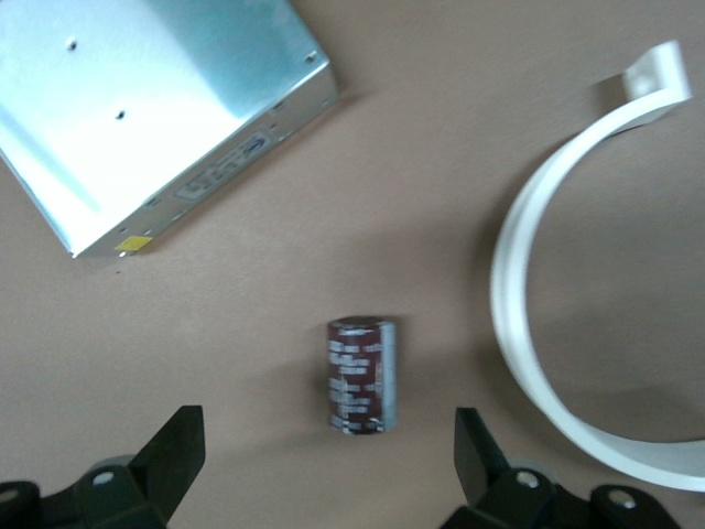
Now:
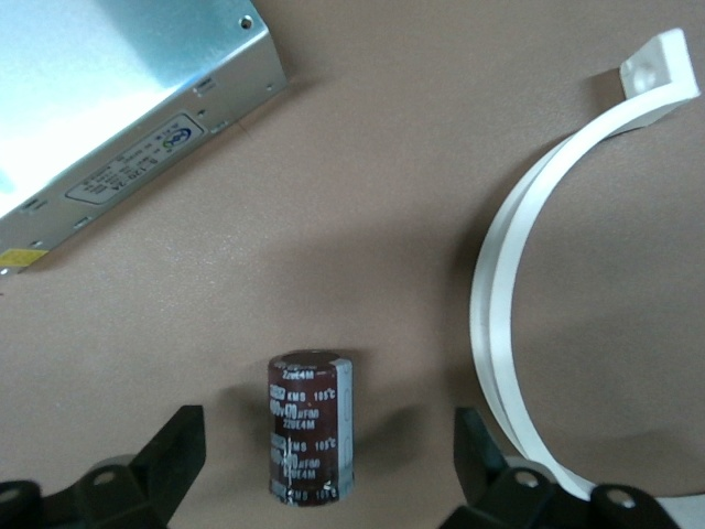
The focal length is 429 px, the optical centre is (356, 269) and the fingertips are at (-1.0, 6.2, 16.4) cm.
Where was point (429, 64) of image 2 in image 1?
[456, 76]
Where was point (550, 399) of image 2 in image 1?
[561, 358]
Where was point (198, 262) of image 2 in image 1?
[269, 245]
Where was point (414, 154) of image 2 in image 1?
[444, 154]
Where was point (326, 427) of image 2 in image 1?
[374, 373]
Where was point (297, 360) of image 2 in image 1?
[350, 322]
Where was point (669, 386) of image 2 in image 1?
[667, 348]
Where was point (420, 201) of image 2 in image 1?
[449, 192]
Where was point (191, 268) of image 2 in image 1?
[263, 250]
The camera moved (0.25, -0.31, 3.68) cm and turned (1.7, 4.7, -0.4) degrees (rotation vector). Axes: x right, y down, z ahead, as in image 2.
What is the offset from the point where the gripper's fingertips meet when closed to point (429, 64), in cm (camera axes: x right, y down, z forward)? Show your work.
Same point in image 1: (456, 76)
Lens distortion: small
With the camera's turn undone = (456, 76) rotated by (-1.7, -4.7, 0.4) degrees = (420, 95)
Disparity in y = 95 − 64 = 31 px
Pixels from centre = 95 − 269 = -174 px
Depth = (focal length × move down − pixels from centre × move ahead) / disparity = (429 × (-0.31) − (-174) × 3.68) / 31 = (-132.99 − (-640.32)) / 31 = 507.33 / 31 = 16.4 cm
Right of the camera = (x − centre x) × depth / focal length = (429 − 356) × 16.4 / 429 = 2.8 cm
Down from the camera = (y − centre y) × depth / focal length = (64 − 269) × 16.4 / 429 = -7.8 cm
Offset = (right, down, depth) − fingertips = (2.8, -7.8, 16.4) − (-1.0, 6.2, 16.4) = (3.8, -14.0, 0.0) cm
If I closed now, would that point be between the fingertips? no
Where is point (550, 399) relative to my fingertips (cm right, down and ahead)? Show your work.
Same point in image 1: (561, 358)
Lens distortion: small
With the camera's turn undone = (561, 358) rotated by (-1.7, -4.7, 0.4) degrees = (520, 369)
Disparity in x = 520 − 550 = -30 px
Pixels from centre = 520 − 356 = 164 px
Depth = (focal length × move right − pixels from centre × move ahead) / disparity = (429 × 0.25 − 164 × 3.68) / (-30) = (107.25 − 603.52) / (-30) = -496.27 / (-30) = 16.5 cm
Right of the camera = (x − centre x) × depth / focal length = (550 − 356) × 16.5 / 429 = 7.5 cm
Down from the camera = (y − centre y) × depth / focal length = (399 − 269) × 16.5 / 429 = 5.0 cm
Offset = (right, down, depth) − fingertips = (7.5, 5.0, 16.5) − (-1.0, 6.2, 16.4) = (8.5, -1.2, 0.1) cm
If I closed now, would that point be between the fingertips? no
